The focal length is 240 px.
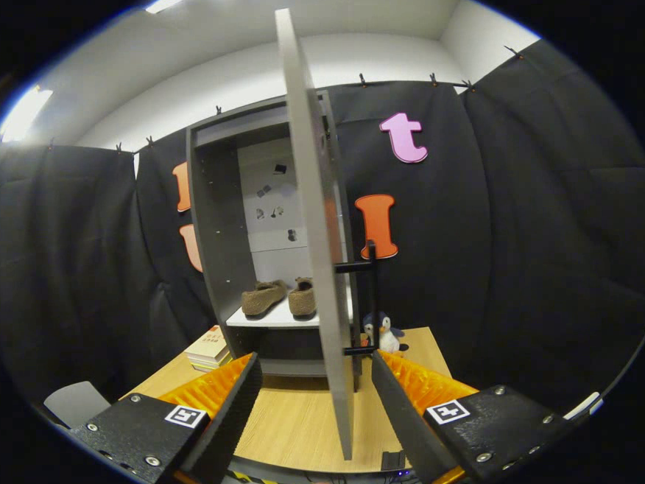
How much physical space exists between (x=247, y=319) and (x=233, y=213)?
0.384 meters

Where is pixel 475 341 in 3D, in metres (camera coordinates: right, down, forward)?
(0.711, 0.506, 0.855)

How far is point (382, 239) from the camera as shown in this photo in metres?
0.911

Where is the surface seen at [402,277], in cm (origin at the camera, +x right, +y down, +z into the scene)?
(31.8, 15.7, 91.1)

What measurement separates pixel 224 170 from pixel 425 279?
862 millimetres

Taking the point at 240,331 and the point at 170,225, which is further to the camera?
the point at 170,225

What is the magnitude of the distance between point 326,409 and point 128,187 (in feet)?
5.019

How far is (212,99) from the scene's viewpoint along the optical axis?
103.7cm

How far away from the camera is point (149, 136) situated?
1094 millimetres

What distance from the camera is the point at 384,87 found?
0.818m

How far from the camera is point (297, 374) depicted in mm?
557

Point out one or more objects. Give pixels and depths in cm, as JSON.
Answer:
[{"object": "white shelf", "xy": [270, 319], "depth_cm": 58.1}, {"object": "dark grey shoe cabinet", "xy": [219, 232], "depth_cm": 64.8}]

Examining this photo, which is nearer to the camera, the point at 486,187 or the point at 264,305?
the point at 264,305

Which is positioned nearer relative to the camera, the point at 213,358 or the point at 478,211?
the point at 213,358

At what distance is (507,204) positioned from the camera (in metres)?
0.740

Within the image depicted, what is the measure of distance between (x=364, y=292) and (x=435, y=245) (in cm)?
34.7

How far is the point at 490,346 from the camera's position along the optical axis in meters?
0.801

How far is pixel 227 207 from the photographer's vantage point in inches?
27.63
